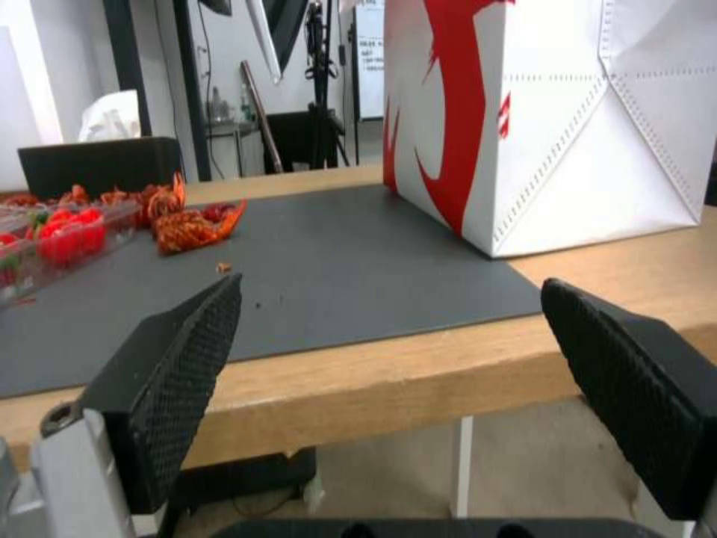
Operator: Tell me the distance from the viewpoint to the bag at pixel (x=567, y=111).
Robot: about 25.9 centimeters
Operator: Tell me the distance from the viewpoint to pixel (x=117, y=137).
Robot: about 68.3 centimeters
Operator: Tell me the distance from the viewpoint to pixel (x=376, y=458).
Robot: about 129.4 centimeters
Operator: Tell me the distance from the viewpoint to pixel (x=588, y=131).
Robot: about 26.7 centimeters
